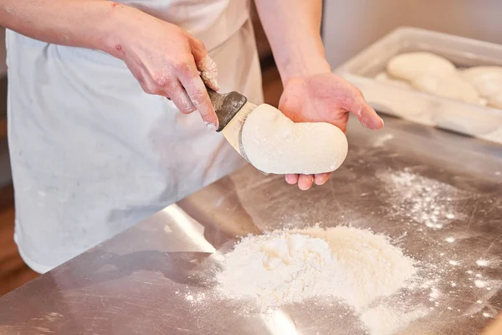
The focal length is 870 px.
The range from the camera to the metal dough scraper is 1170 mm.
